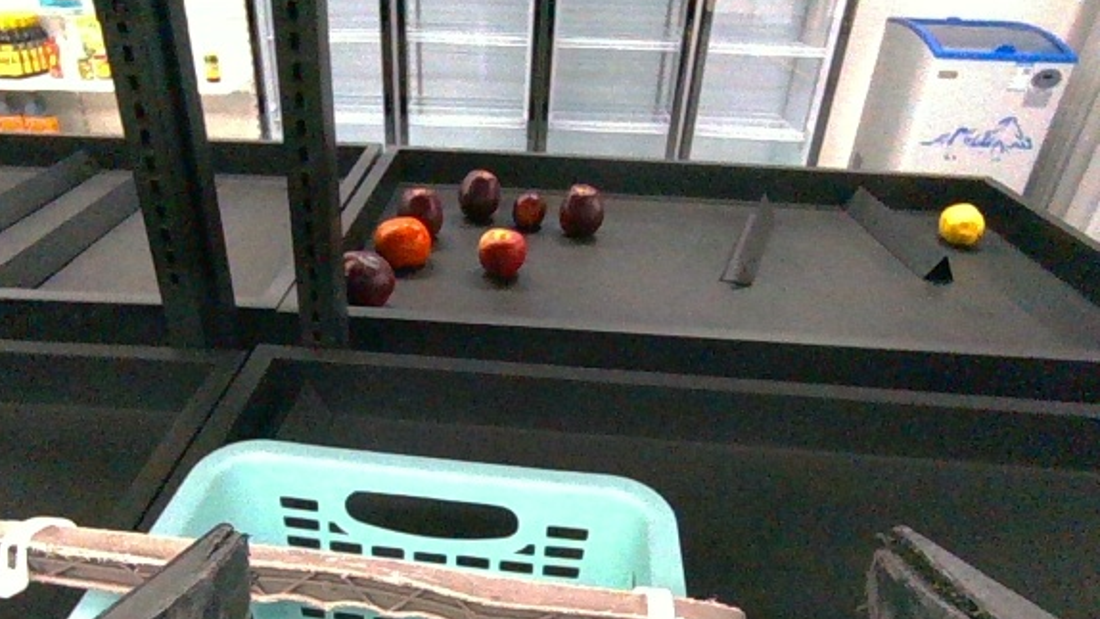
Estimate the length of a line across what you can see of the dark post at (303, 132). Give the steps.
Real size ≈ 4.6 cm
Opposite edges: (285, 134), (334, 131)
Size in pixels = √((334 − 285)² + (134 − 131)²) = 49 px
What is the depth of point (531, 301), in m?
1.139
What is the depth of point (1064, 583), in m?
0.651
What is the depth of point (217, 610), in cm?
9.0
